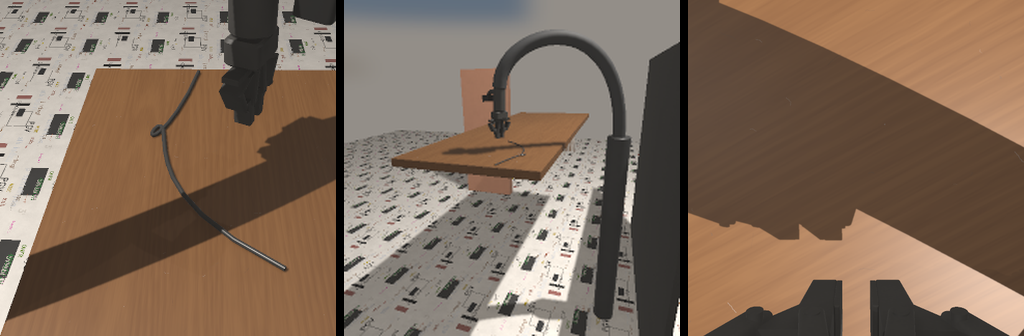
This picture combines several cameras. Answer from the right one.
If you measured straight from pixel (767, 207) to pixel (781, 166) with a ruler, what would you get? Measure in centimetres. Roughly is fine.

roughly 2 centimetres

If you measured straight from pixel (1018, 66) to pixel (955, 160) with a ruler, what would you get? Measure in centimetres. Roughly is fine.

roughly 5 centimetres

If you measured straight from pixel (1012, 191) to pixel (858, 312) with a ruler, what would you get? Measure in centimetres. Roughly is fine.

roughly 9 centimetres

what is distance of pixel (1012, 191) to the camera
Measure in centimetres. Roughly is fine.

roughly 17 centimetres

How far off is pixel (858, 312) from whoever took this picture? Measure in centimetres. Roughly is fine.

roughly 17 centimetres

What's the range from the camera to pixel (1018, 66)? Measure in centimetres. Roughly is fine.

roughly 16 centimetres

